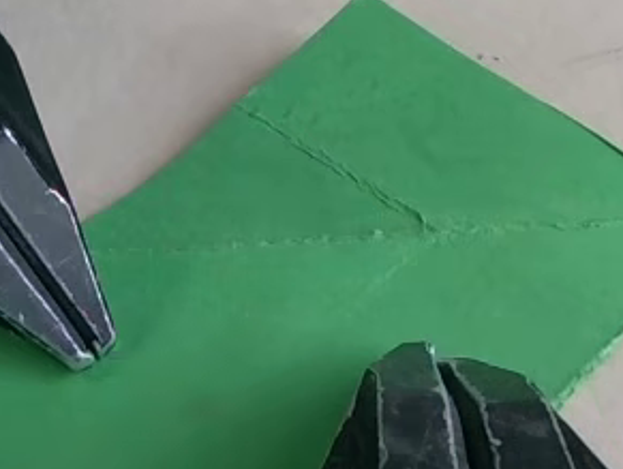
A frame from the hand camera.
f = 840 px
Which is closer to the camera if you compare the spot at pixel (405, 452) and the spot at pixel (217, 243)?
The spot at pixel (405, 452).
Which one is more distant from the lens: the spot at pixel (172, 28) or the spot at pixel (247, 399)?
The spot at pixel (172, 28).
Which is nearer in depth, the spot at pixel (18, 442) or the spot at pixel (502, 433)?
The spot at pixel (502, 433).
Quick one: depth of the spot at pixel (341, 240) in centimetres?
11.9 cm.
